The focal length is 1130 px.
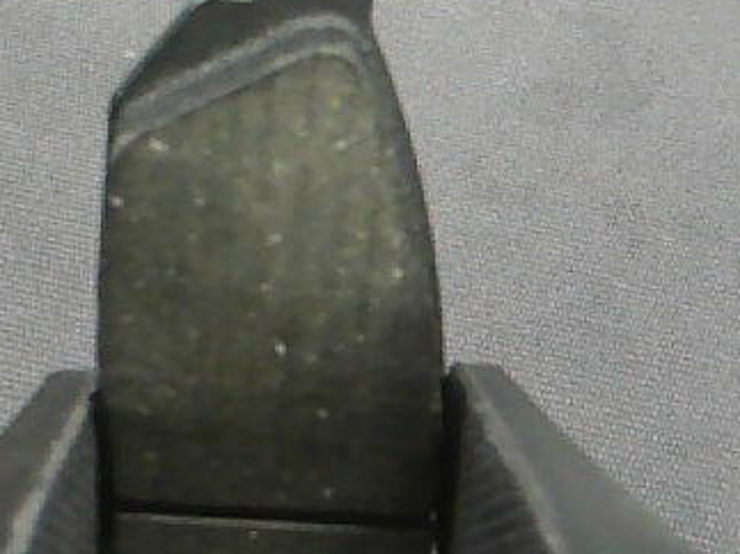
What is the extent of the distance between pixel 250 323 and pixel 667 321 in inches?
10.55

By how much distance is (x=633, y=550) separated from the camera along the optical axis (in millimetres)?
86

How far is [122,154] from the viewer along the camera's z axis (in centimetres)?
10.3

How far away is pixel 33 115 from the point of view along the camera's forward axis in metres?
0.384

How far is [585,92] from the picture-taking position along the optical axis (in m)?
0.409

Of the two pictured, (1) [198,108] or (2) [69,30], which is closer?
(1) [198,108]

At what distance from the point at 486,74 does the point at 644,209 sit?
0.076m

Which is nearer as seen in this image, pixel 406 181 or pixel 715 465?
pixel 406 181

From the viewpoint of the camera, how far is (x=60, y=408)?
105 millimetres

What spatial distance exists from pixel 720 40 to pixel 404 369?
14.01 inches

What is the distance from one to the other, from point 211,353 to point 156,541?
2.1cm

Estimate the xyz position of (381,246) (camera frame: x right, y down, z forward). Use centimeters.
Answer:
(0.1, -0.3, 10.8)

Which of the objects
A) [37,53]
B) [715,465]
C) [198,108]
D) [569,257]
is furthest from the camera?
[37,53]

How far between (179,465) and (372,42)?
0.046 m

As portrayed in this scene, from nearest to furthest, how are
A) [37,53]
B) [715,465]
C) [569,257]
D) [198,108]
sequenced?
[198,108], [715,465], [569,257], [37,53]

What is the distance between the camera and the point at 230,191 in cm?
10.5

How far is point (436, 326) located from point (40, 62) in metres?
0.323

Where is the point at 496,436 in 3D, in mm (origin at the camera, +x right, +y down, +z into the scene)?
(11, 14, 102)

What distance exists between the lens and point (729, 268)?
37.0 cm

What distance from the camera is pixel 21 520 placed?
0.287 ft

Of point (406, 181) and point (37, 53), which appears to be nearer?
point (406, 181)

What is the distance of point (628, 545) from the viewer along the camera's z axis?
0.285ft

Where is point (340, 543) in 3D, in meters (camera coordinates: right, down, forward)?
(-0.003, 0.027, 0.118)
